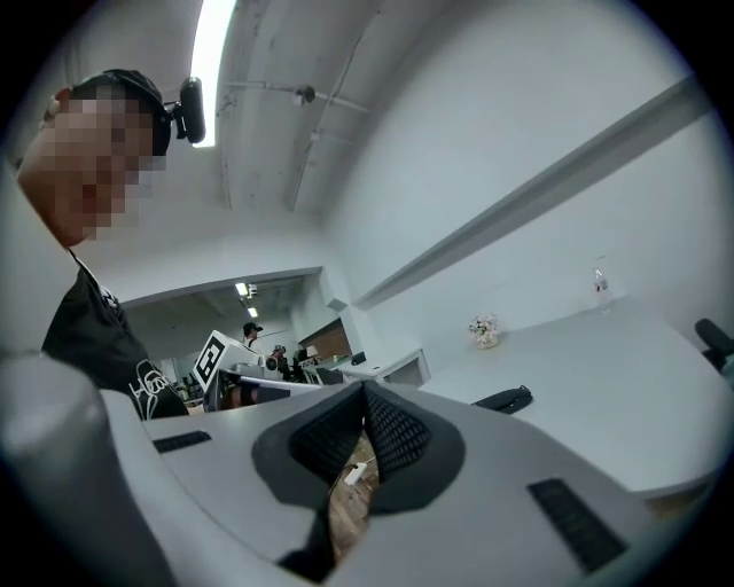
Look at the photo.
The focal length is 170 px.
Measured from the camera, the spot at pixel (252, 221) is 1.98 m away.
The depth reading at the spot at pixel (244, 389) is 0.14 m.
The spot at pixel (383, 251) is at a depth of 1.55 m.
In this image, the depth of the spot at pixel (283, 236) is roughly 2.16 m.
